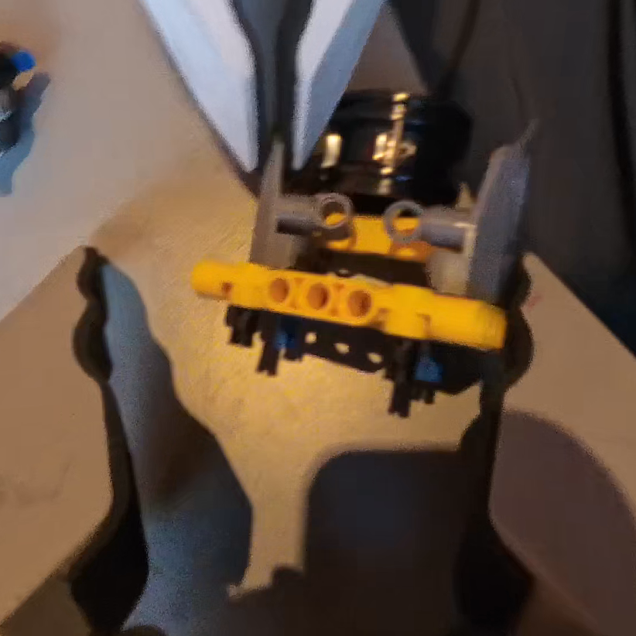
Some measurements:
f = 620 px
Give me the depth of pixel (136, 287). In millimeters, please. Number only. 148
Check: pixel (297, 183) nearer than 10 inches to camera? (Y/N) Y
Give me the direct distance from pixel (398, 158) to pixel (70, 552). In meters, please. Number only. 0.09
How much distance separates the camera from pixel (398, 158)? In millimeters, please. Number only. 120
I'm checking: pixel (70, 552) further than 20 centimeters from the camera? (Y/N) N
